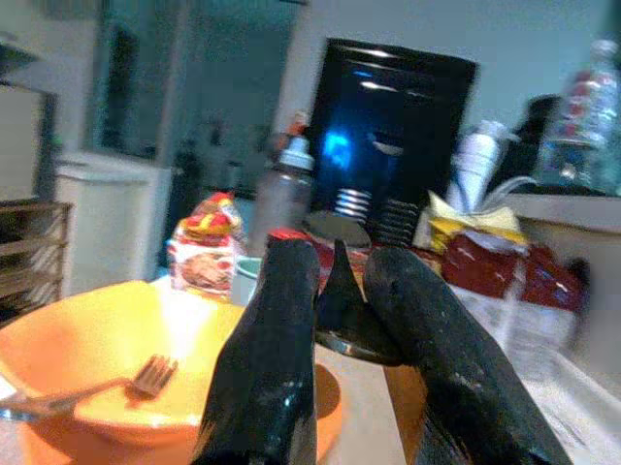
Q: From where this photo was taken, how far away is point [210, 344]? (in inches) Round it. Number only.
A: 13
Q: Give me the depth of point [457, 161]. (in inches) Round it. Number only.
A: 27
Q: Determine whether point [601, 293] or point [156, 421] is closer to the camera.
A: point [156, 421]
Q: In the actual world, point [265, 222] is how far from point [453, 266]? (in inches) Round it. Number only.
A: 11
